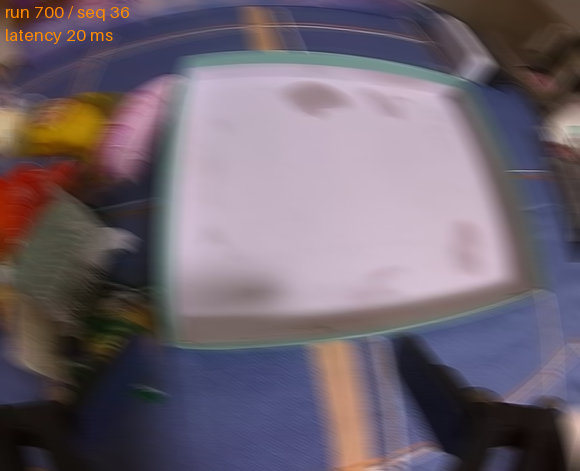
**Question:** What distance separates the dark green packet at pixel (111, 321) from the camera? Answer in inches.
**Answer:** Somewhere near 5.7 inches.

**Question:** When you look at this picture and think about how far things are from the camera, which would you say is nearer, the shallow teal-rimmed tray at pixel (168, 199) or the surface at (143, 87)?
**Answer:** The shallow teal-rimmed tray at pixel (168, 199) is the nearer one.

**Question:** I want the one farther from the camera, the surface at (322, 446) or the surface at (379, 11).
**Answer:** The surface at (379, 11), I'd say.

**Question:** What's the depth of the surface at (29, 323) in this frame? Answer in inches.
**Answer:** Approximately 5.0 inches.

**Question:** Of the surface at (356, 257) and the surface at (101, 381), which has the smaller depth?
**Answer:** The closer one is the surface at (101, 381).

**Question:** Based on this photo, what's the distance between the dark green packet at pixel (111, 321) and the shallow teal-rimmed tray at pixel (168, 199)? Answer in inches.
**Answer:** About 3.3 inches, straight-line.

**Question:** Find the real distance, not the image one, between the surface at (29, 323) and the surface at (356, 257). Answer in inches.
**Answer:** About 9.1 inches, straight-line.

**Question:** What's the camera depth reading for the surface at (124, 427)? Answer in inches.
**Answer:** Looks like 5.4 inches.

